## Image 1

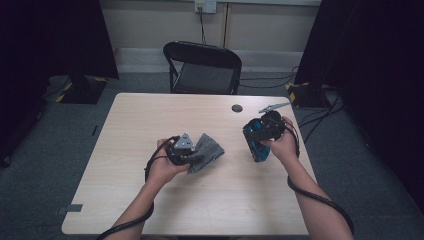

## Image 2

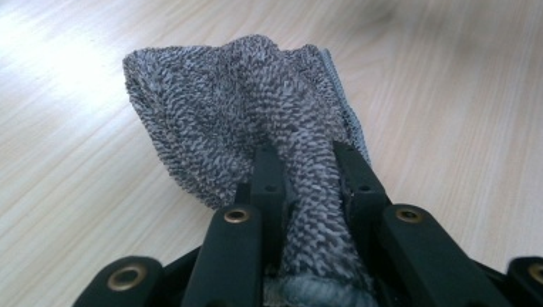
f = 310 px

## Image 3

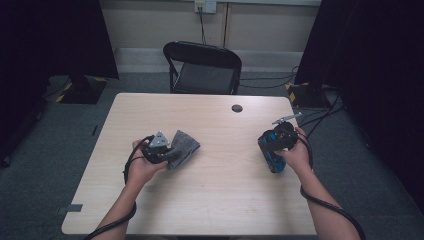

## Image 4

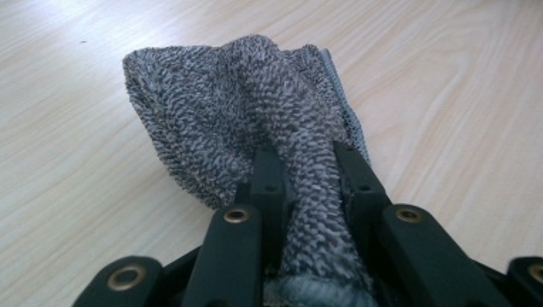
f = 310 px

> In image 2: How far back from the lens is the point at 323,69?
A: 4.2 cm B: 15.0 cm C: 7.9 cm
B
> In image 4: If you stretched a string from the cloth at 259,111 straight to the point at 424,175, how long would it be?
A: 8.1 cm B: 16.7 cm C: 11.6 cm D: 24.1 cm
C
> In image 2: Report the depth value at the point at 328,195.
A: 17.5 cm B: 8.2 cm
B
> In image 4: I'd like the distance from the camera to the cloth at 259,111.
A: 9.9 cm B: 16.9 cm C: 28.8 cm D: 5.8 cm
A
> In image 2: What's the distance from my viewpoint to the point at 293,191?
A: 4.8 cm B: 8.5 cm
B
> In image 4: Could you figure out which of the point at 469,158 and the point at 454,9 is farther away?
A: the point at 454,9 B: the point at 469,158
A
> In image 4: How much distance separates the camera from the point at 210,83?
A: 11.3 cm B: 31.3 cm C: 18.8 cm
A
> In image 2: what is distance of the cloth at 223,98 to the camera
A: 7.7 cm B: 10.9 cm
B
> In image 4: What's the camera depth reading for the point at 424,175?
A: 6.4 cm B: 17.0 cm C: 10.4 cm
B
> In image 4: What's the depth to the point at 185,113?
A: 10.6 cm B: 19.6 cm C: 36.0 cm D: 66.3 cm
A
